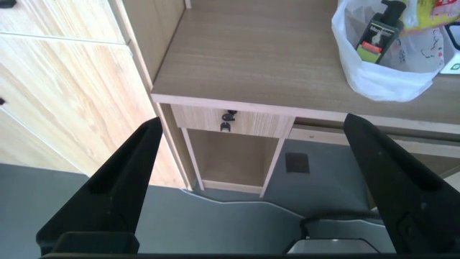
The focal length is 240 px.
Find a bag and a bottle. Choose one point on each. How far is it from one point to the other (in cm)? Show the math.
Bag: pixel (395, 80), depth ≈ 41.6 cm
Bottle: pixel (385, 26), depth ≈ 45.9 cm
Difference across the image ≈ 11.6 cm
Depth difference = 45.9 - 41.6 = 4.3 cm
Distance = √(difference across the image² + depth difference²) = √(11.6² + 4.3²) = 12.4 cm
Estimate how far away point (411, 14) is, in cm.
46.7
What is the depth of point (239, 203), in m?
1.048
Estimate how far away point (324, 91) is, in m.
0.485
